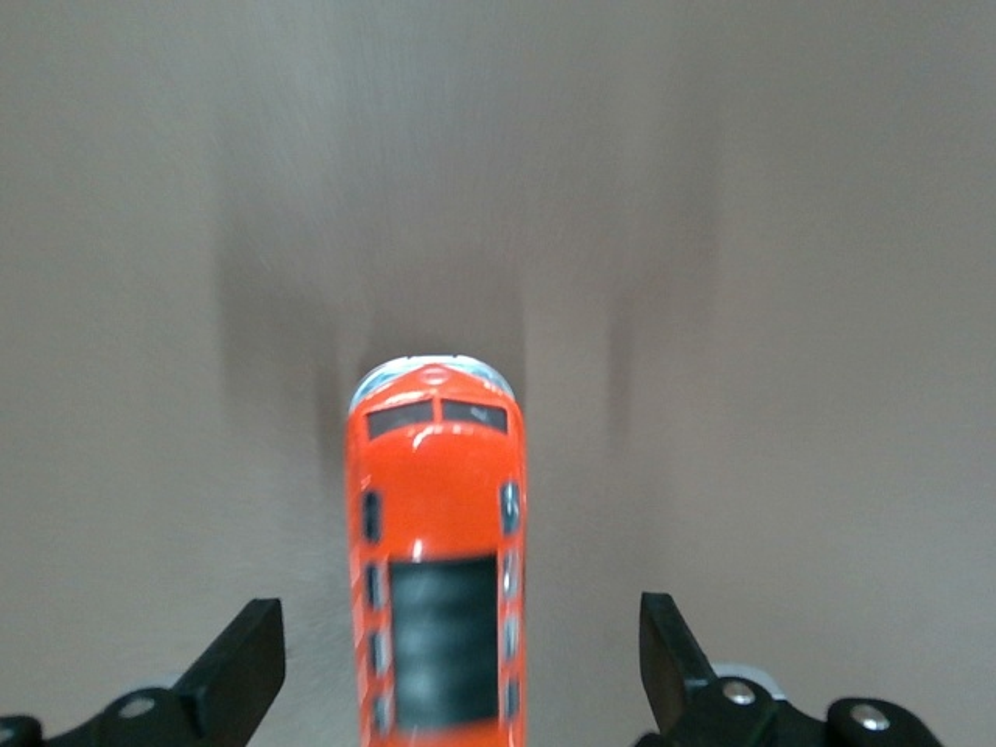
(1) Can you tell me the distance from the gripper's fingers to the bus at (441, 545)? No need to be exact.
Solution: Roughly 3 cm
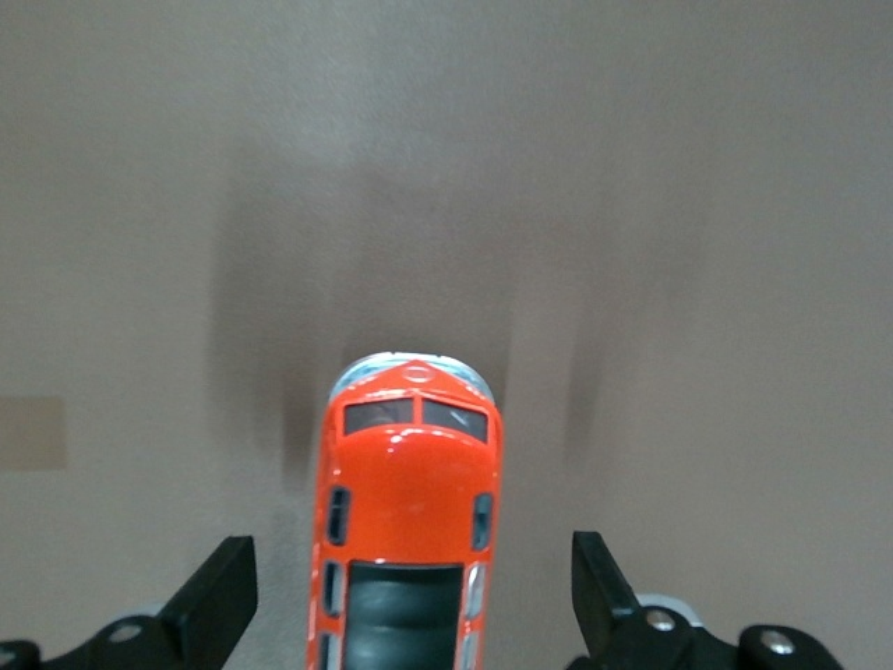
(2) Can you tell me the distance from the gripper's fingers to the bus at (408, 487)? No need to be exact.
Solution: Roughly 5 cm
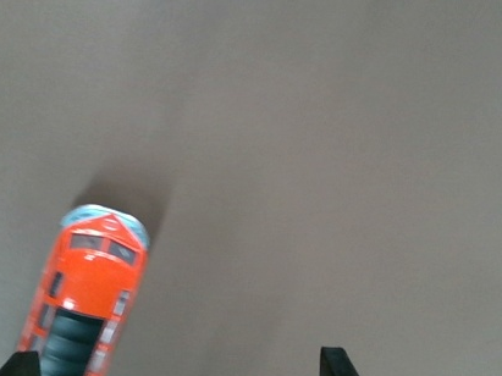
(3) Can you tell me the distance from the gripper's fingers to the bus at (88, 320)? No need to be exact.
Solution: Roughly 9 cm
